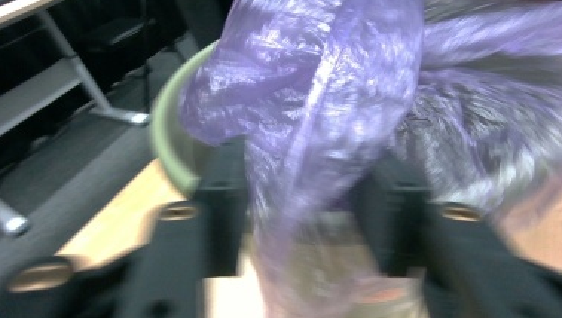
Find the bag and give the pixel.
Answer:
(315, 128)

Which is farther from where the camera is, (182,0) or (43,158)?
(43,158)

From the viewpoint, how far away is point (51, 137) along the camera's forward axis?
1871mm

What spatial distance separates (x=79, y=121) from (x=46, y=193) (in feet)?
1.990

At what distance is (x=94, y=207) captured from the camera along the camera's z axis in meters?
1.388

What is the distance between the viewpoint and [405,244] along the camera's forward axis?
0.270ft

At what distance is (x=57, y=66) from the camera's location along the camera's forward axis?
1.712 meters

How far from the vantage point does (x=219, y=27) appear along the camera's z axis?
4.600ft

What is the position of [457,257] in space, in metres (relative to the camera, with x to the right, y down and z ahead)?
(0.034, 0.019, 0.063)

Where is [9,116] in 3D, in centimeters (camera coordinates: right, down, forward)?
(-135.3, -21.1, 156.2)

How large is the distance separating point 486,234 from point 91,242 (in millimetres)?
430

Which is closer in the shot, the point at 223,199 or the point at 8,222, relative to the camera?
the point at 223,199

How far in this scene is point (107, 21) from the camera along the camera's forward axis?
1.961 metres

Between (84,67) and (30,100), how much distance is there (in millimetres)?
319

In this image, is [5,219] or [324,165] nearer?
[324,165]

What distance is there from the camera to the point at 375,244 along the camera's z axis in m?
0.086

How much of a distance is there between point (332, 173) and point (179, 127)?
121 millimetres

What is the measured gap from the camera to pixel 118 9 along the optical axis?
1983 millimetres
